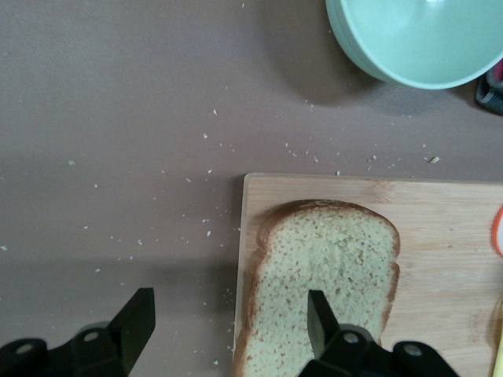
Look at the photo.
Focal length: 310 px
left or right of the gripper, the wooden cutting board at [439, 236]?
right
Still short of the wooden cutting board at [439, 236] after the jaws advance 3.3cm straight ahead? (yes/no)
yes
